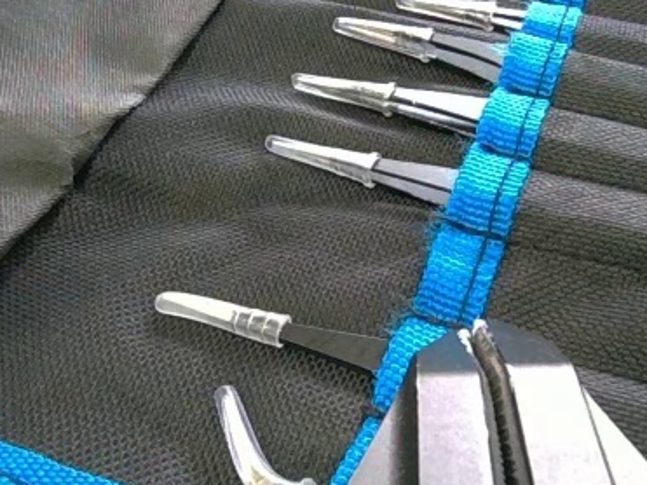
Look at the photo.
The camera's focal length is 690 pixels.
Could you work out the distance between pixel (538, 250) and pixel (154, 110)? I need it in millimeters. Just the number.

82

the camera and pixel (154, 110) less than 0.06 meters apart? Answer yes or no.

No.

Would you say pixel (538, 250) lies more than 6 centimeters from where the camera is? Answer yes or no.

Yes.

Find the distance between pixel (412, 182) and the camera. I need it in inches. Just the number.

4.8

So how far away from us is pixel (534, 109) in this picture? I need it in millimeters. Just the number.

129

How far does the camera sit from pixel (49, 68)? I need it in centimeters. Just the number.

15.3

